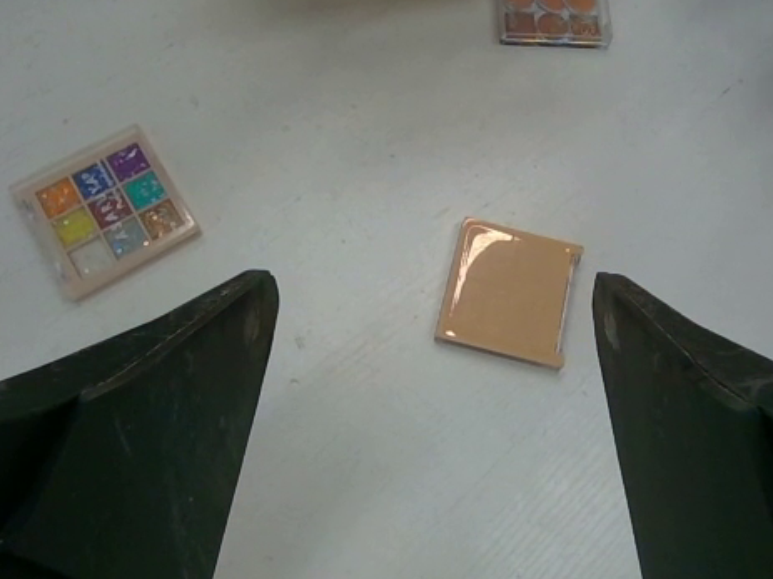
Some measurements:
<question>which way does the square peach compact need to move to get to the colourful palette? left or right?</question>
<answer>Left</answer>
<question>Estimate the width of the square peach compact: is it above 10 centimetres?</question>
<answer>Nope</answer>
